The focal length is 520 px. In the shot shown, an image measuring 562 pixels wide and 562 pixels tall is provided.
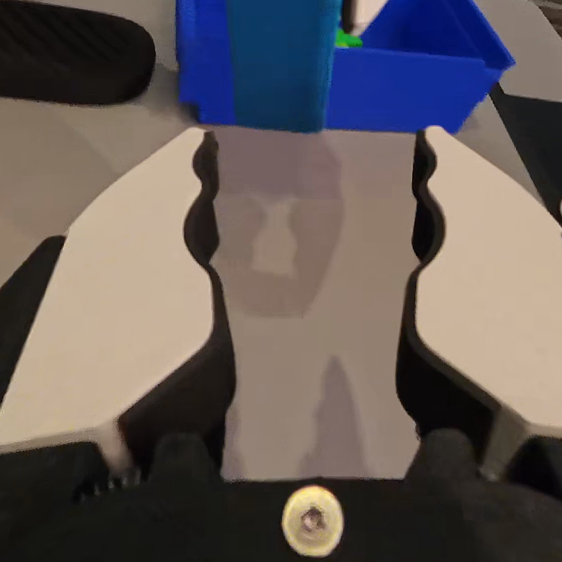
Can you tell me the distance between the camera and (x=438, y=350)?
0.07 metres

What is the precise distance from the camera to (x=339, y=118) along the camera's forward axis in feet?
1.52

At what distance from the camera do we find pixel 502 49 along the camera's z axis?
1.400 feet

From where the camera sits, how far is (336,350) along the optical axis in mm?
367

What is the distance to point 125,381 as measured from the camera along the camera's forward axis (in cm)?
7.4

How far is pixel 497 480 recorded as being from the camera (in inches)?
2.89

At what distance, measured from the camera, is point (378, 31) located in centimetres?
57.6

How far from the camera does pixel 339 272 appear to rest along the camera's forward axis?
1.309ft

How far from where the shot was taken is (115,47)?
0.46 meters
